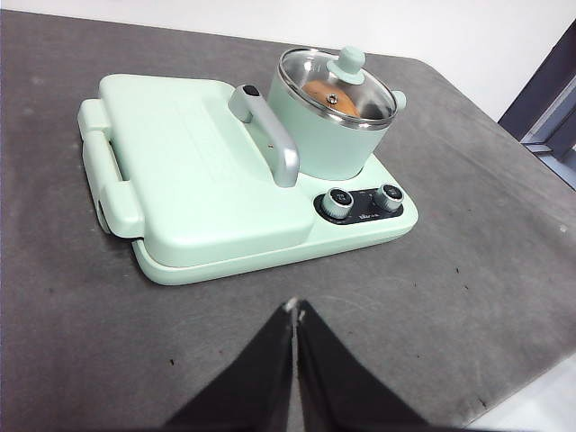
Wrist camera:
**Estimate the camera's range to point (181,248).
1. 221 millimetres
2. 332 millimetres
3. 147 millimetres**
2.

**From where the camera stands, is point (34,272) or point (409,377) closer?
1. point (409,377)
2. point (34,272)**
2.

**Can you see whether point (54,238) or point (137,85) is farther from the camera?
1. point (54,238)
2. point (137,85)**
2.

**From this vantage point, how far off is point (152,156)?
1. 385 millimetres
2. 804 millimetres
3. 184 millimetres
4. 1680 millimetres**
1.

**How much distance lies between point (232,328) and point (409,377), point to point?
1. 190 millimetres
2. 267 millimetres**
1.

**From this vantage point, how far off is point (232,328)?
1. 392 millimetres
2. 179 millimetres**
1.

